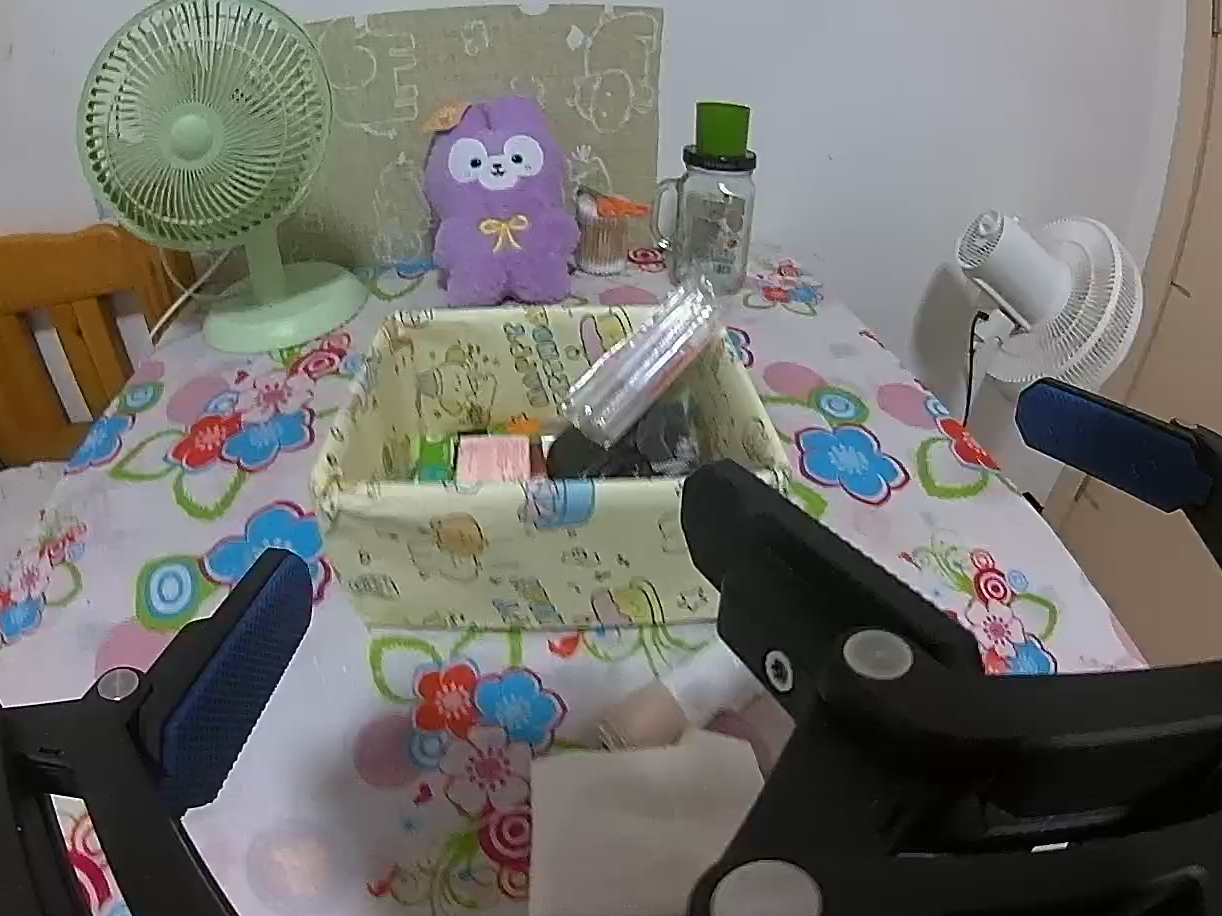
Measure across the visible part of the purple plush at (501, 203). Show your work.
Real span ~ 12.4 cm
Edges: (436, 213), (565, 194)
Span in the image = sqrt((565 - 436)**2 + (213 - 194)**2) = 130 px
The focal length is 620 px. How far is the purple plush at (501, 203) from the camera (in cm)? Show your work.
Depth = focal length * real span / span in the image = 620 * 12.4 / 130 = 59.1 cm
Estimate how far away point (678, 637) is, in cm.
27.6
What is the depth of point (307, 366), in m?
0.489
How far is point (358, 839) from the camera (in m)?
0.186
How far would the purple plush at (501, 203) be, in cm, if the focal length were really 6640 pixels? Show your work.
Depth = focal length * real span / span in the image = 6640 * 12.4 / 130 = 633.4 cm
